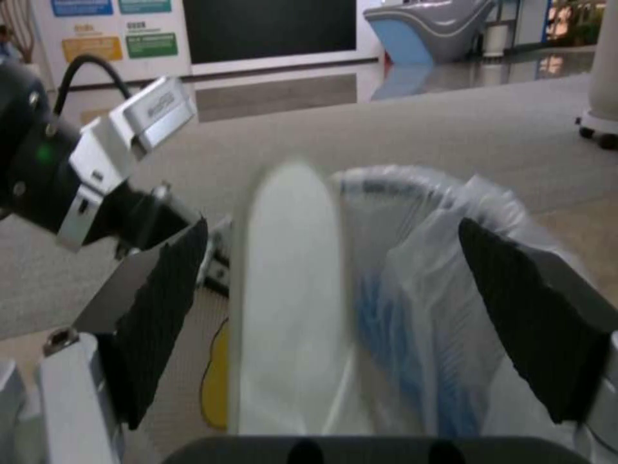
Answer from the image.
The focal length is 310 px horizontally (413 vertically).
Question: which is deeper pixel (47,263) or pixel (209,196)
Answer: pixel (209,196)

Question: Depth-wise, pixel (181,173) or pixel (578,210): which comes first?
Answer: pixel (578,210)

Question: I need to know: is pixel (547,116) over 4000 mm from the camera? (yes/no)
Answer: no

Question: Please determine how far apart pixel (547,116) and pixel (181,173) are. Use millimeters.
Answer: 2326 mm

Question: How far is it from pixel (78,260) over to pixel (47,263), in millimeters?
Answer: 92 mm

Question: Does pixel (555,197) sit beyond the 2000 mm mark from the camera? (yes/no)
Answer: no

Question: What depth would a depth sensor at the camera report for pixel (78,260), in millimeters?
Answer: 945 mm

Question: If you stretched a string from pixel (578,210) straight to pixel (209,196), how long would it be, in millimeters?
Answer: 1286 mm

